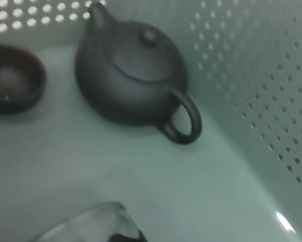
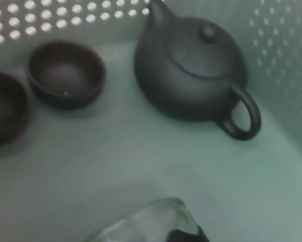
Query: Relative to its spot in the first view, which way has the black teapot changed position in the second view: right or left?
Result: right
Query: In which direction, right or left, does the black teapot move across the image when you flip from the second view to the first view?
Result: left
